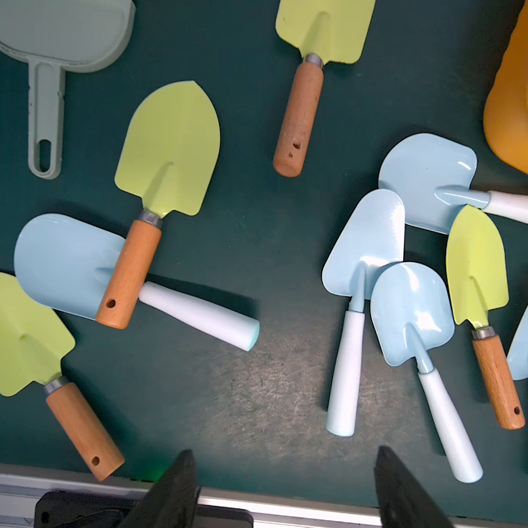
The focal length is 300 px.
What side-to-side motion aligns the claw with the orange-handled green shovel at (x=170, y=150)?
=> Left by 9.4cm
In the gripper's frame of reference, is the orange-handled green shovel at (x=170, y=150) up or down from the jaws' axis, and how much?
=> Up by 6.2cm
